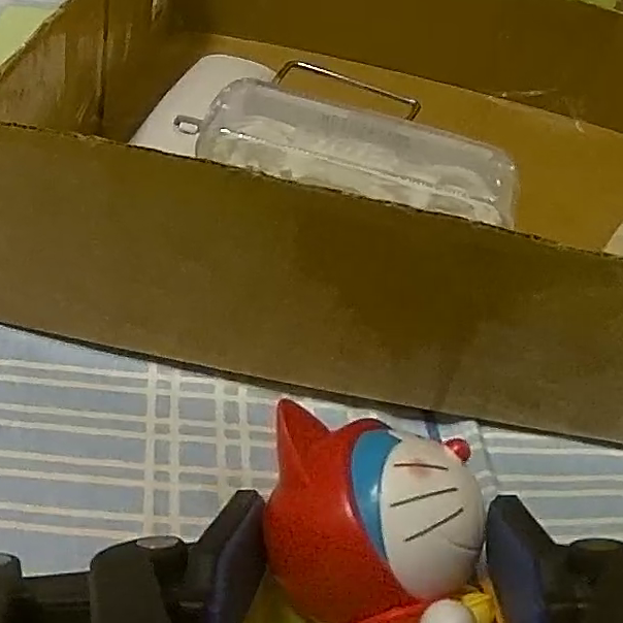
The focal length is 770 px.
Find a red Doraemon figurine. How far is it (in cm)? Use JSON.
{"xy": [375, 513], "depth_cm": 12.9}
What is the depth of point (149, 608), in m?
0.085
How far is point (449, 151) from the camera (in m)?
0.199
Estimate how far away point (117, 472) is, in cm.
17.1
